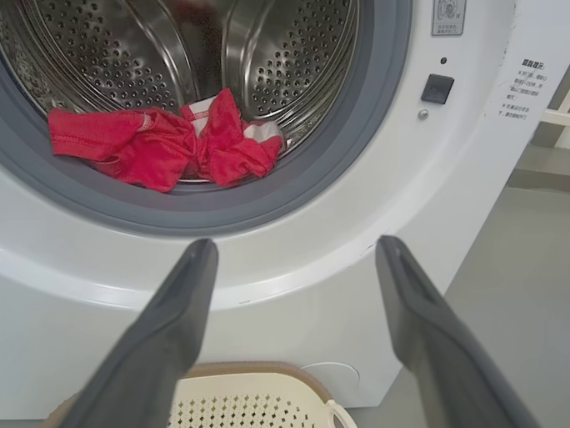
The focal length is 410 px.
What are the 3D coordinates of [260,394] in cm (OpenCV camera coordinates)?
(-2.7, 20.1, 46.7)

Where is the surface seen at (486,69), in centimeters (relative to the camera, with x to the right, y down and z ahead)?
(15.2, -10.9, 29.5)

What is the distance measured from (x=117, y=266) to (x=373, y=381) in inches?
13.50

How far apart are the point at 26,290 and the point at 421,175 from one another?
353mm

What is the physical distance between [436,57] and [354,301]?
0.809 feet

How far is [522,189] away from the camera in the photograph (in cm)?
125.0

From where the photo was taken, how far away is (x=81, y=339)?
39.8cm

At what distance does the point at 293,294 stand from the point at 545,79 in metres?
0.283

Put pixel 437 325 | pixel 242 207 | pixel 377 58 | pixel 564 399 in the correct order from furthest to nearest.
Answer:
pixel 564 399 > pixel 242 207 > pixel 377 58 > pixel 437 325

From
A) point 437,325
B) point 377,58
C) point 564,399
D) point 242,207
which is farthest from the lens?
point 564,399

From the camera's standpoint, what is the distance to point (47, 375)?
1.399 feet

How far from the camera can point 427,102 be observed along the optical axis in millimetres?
313

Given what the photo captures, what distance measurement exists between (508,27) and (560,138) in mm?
1439

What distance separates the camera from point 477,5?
0.272 m

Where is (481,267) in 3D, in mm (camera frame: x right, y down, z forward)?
(433, 119, 896)

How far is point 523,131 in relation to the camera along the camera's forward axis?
1.064ft

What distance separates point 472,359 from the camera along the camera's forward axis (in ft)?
0.222

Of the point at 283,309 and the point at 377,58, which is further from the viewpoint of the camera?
the point at 283,309

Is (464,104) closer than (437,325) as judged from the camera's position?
No

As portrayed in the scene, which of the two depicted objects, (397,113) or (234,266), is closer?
(397,113)

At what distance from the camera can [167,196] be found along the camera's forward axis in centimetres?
37.2

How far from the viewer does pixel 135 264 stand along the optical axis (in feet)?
1.222

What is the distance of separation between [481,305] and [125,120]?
73.3 cm
